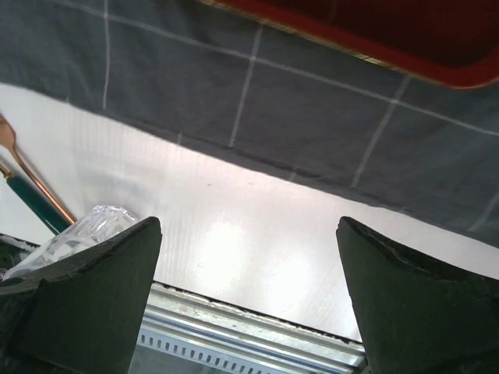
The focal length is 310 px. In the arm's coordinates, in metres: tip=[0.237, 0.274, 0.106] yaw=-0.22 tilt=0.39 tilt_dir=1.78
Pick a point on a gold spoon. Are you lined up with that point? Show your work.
Gold spoon: pixel (8, 134)
Spot straight below the gripper: (268, 149)
Gap right in the picture ≈ -0.227 m
Gap up in the picture ≈ -0.005 m, after correcting for the viewing angle (in raw pixels, the point is above the landing spot)
Picture right, in the arm's axes = (cos(yaw), sin(yaw)) = (cos(-0.22), sin(-0.22)) = (0.976, -0.218)
Picture up, in the arm's axes = (-sin(yaw), cos(yaw)) = (0.218, 0.976)
Move = gap right × picture right + gap up × picture up = -0.227 × (0.976, -0.218) + (-0.005) × (0.218, 0.976) = (-0.223, 0.045) m
Target = tip + move = (0.237, 0.274) + (-0.223, 0.045) = (0.014, 0.319) m
Length of the move = √((-0.223)² + 0.045²) = 0.227 m
Lined up (within 0.02 m)? 0.227 ≥ 0.02, so no
